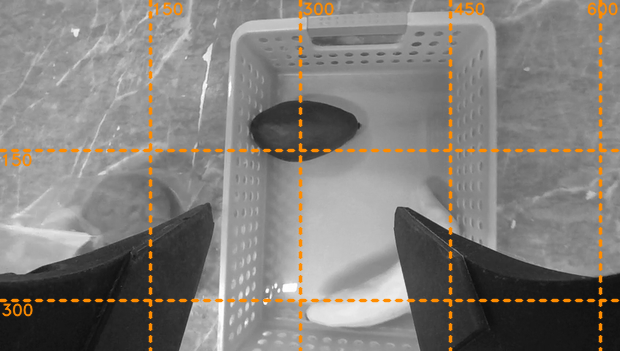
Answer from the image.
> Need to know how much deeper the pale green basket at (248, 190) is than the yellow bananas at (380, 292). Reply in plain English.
Around 4.4 centimetres, I think.
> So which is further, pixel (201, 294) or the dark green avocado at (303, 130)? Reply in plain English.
Pixel (201, 294), it's more distant.
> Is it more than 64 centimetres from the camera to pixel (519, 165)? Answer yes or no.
No.
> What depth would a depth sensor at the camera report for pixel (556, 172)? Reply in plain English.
The camera is 30.2 centimetres from pixel (556, 172).
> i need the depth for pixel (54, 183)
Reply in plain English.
That's 37.7 centimetres.
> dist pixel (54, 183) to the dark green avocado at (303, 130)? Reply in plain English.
Around 32.2 centimetres, point to point.
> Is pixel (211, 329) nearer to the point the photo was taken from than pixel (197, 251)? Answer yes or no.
No.
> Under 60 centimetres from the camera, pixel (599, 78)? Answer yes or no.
Yes.
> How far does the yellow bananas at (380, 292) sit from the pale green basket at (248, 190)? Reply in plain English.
It's about 14.6 centimetres.
